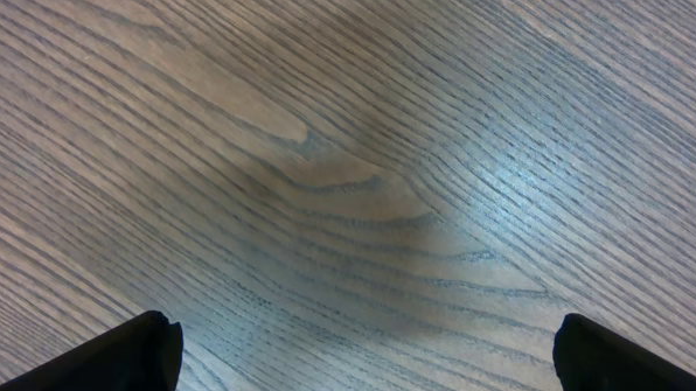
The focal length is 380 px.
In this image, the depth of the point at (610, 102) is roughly 16.3 centimeters.
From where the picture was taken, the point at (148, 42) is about 17.9 centimeters away.
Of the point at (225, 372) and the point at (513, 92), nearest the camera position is the point at (513, 92).
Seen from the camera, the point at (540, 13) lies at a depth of 16.2 centimeters.
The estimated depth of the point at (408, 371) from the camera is 18.4 centimeters.
